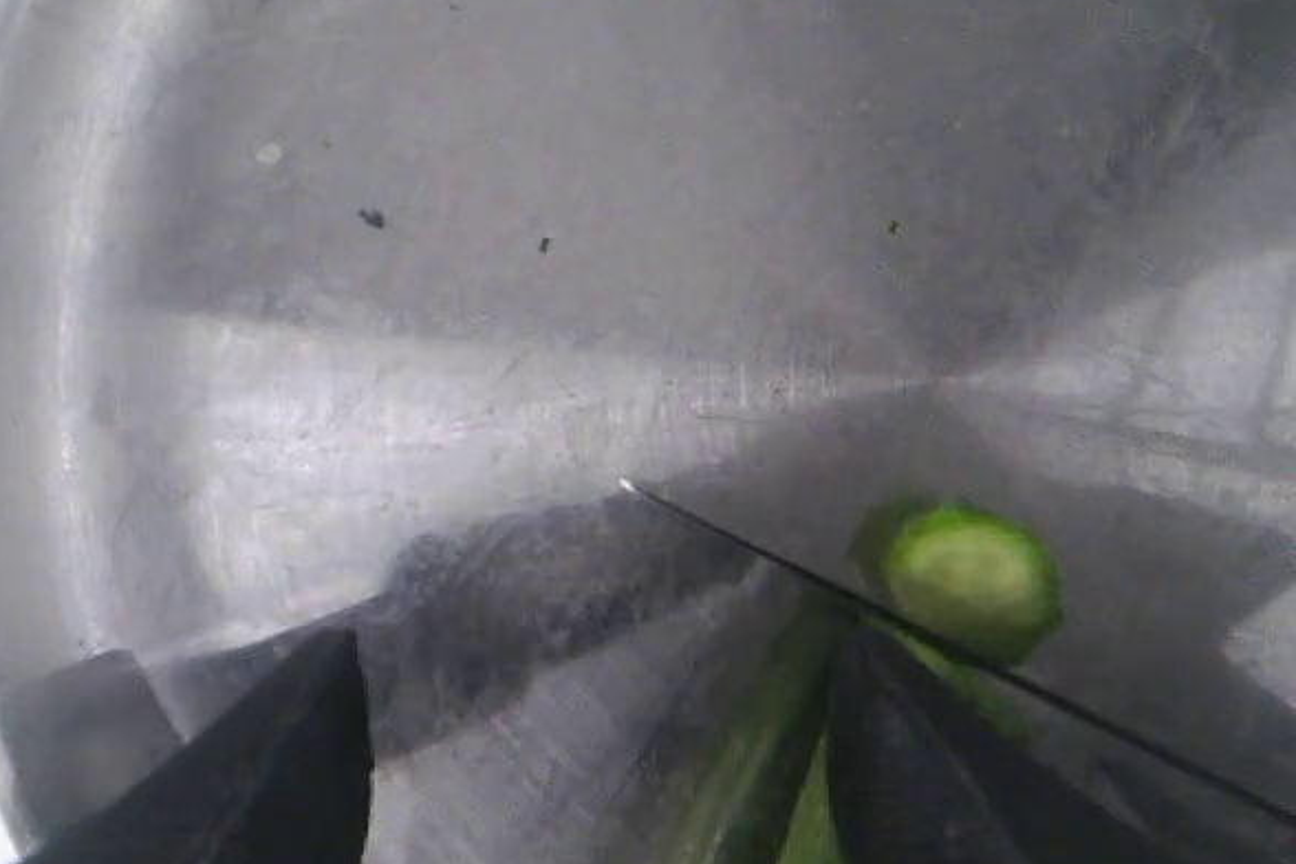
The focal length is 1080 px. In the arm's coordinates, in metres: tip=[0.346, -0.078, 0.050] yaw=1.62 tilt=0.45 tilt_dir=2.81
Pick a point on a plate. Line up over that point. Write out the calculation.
Plate: at (439, 270)
Where the gripper would land: (571, 673)
Offset right in the picture ≈ -0.016 m
Offset up in the picture ≈ 0.052 m
Picture right, in the arm's axes = (cos(yaw), sin(yaw)) = (cos(1.62), sin(1.62)) = (-0.049, 0.999)
Picture up, in the arm's axes = (-sin(yaw), cos(yaw)) = (-0.999, -0.049)
Move = offset right × picture right + offset up × picture up = -0.016 × (-0.049, 0.999) + 0.052 × (-0.999, -0.049) = (-0.051, -0.019) m
Target = tip + move = (0.346, -0.078) + (-0.051, -0.019) = (0.295, -0.097) m
Length of the move = √((-0.051)² + (-0.019)²) = 0.054 m
Already lined up (within 0.02 m)? 0.054 ≥ 0.02, so no
